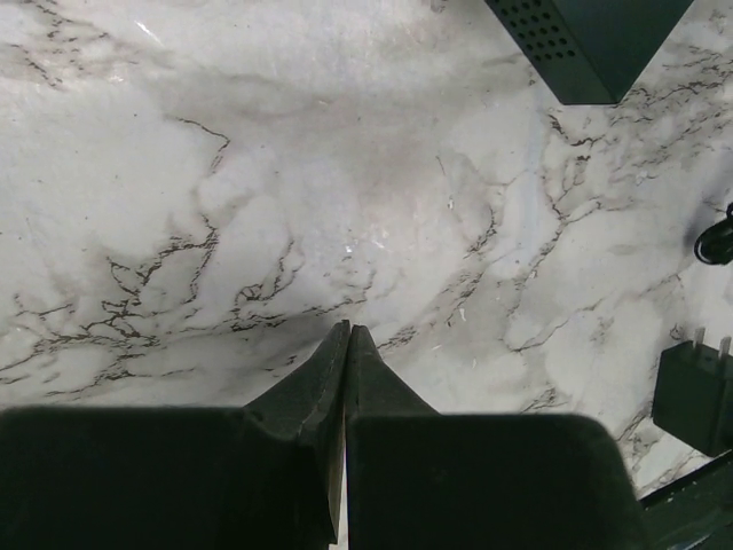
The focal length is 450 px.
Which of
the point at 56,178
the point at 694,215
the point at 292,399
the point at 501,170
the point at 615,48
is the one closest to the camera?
the point at 292,399

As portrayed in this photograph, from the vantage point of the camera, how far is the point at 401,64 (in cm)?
14.0

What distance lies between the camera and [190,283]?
0.447 ft

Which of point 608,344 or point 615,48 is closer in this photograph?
point 615,48

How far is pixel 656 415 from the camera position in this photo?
262 mm

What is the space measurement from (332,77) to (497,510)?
130mm

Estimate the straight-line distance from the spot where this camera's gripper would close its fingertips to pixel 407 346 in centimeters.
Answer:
3.5

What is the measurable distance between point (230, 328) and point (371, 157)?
0.072 meters

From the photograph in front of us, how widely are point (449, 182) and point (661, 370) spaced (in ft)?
0.604

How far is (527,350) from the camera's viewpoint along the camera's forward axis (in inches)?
8.01

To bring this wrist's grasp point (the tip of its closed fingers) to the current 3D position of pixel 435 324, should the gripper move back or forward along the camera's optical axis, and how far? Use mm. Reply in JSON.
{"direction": "forward", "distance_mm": 29}

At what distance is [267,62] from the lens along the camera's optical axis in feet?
0.410

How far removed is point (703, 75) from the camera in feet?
0.632

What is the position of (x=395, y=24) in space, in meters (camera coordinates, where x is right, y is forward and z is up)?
(0.008, 0.135, 0.078)

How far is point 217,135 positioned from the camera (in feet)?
0.414

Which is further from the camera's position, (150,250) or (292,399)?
(150,250)

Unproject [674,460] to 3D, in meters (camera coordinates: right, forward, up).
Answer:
(0.201, 0.292, -0.118)

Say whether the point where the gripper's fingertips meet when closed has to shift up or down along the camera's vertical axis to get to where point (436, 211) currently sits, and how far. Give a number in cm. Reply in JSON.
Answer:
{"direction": "up", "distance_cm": 4.4}

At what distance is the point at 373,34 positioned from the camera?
13.4cm

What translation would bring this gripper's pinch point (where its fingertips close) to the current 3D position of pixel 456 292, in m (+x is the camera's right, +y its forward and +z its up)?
(0.041, 0.028, 0.014)

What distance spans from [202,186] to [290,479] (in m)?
0.101

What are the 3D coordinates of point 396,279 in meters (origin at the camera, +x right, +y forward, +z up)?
(0.010, 0.164, 0.001)

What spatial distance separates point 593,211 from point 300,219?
0.129 meters

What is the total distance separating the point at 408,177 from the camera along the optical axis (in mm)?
153

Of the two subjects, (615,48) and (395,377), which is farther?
(615,48)

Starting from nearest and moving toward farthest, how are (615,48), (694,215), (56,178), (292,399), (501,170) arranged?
1. (292,399)
2. (56,178)
3. (615,48)
4. (501,170)
5. (694,215)

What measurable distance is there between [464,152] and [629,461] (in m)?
0.228
